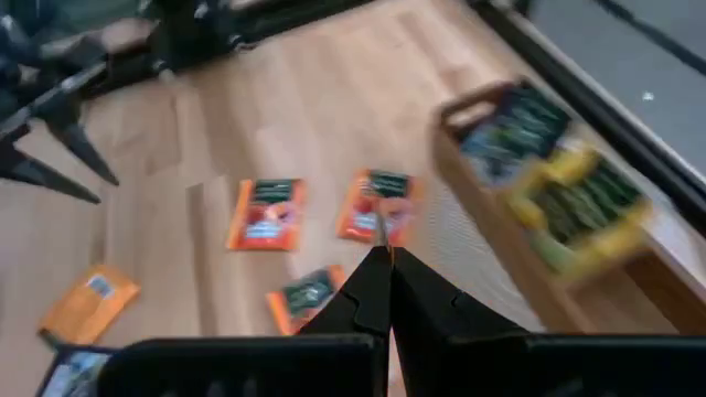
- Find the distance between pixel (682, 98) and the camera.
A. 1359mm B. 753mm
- A
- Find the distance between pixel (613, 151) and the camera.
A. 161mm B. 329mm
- B
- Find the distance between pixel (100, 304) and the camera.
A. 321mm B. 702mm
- A
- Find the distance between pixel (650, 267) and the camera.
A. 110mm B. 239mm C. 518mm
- B
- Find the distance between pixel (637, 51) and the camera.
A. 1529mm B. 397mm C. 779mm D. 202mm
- A
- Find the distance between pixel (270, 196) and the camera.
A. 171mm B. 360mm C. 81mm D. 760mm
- B
